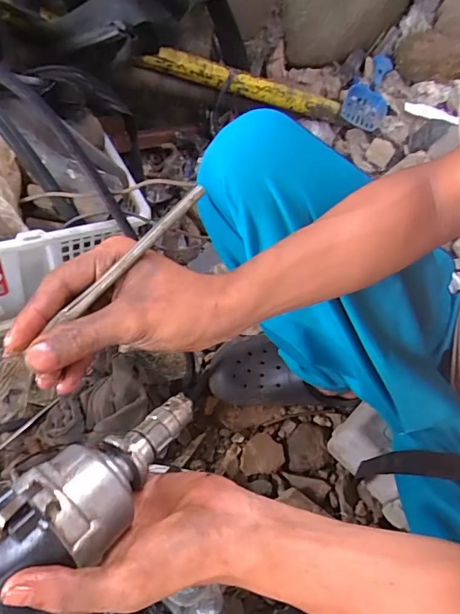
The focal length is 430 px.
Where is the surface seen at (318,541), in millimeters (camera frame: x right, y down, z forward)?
(55, 147, 273)

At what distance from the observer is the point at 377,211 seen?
1.145 ft

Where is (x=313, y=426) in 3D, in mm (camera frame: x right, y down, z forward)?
(140, 199, 726)

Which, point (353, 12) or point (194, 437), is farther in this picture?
point (353, 12)

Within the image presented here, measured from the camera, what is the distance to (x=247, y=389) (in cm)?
68.8

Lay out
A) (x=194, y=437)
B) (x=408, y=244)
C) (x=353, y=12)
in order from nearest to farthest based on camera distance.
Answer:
(x=408, y=244) → (x=194, y=437) → (x=353, y=12)

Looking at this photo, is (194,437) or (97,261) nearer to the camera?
(97,261)

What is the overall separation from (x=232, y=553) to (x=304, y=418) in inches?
20.01

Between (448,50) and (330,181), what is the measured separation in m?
0.842

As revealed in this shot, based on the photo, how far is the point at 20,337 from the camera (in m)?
0.236

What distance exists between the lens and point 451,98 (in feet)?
3.288

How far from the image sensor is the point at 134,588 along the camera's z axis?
0.709 feet

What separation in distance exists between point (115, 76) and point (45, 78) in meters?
0.187

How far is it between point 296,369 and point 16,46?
642 mm

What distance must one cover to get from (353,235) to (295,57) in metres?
0.807

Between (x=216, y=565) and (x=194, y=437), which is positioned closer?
(x=216, y=565)

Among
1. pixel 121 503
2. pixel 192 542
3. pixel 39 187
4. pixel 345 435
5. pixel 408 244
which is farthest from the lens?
pixel 345 435

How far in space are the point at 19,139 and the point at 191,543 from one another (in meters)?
0.484

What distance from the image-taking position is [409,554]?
28.6 cm

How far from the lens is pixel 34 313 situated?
239mm

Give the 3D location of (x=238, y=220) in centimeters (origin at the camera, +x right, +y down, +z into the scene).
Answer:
(0.8, -7.7, 38.8)

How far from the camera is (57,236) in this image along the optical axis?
533 millimetres

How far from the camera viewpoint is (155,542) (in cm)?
23.4
